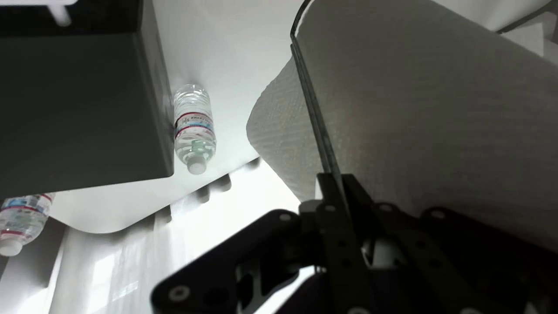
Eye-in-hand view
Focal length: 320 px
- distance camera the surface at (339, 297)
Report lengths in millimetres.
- 74 millimetres.
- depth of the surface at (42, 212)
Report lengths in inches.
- 20.8 inches.
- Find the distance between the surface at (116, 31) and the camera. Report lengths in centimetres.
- It's roughly 31.4 centimetres from the lens.
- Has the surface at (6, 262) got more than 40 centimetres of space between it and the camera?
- yes
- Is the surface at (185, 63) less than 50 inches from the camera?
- yes
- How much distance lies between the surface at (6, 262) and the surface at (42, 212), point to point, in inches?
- 20.4 inches or so.
